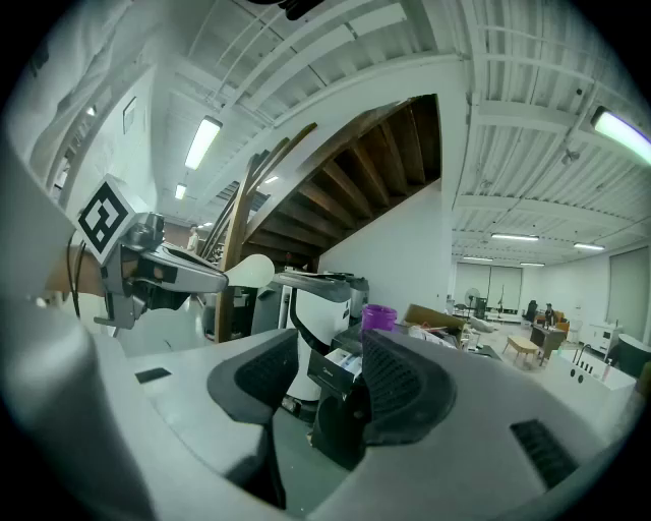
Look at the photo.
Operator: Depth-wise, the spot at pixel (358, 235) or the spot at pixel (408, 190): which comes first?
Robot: the spot at pixel (408, 190)
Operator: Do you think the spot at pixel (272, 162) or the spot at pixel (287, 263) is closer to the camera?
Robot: the spot at pixel (272, 162)
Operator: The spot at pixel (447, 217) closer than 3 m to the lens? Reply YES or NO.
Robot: YES
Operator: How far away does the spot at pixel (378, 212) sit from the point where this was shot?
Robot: 2.06 m
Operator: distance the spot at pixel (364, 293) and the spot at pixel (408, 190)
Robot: 1.46 m
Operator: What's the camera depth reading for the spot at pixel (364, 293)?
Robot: 1.69 m
